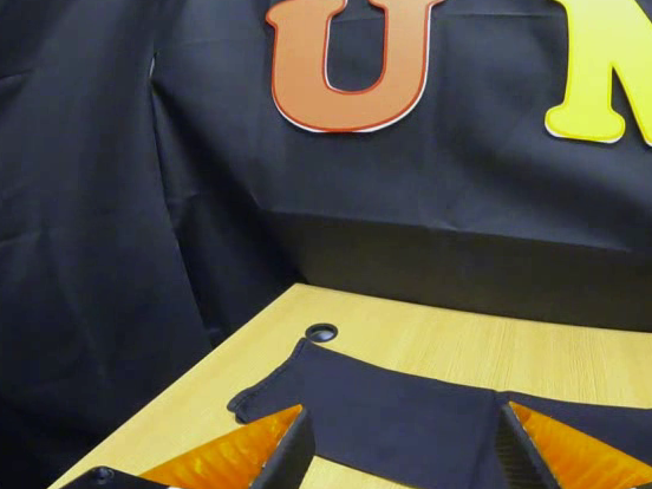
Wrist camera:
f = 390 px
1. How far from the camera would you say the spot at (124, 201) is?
Close to 688 mm.
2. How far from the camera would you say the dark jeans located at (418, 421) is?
Close to 395 mm.
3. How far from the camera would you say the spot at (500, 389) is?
Close to 429 mm.
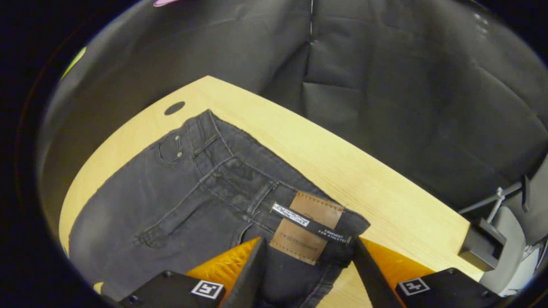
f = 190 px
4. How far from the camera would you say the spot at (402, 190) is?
Close to 151 mm.
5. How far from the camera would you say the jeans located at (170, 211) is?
Close to 164 mm.
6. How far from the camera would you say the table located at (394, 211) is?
Close to 137 mm.
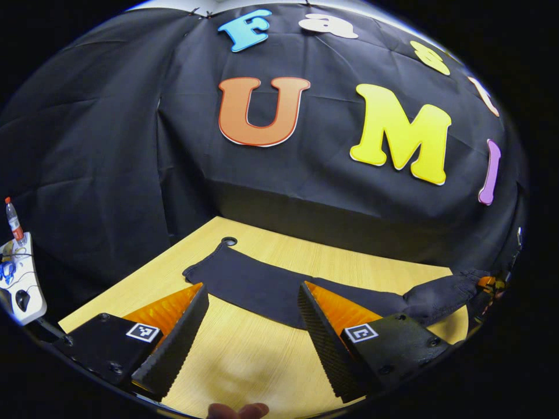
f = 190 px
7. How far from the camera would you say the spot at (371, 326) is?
Close to 70 mm.
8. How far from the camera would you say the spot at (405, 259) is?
Close to 586 mm.
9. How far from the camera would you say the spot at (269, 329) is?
Close to 316 mm.
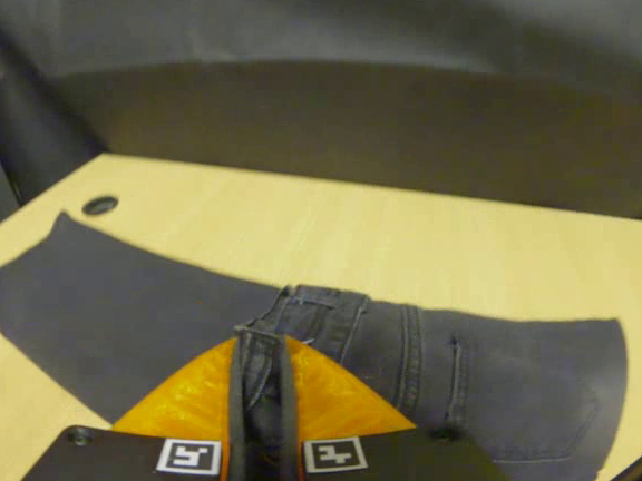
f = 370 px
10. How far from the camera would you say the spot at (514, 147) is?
Close to 374 mm.
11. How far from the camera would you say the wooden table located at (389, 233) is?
Close to 394 mm.
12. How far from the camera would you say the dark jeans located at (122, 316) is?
Close to 265 mm.
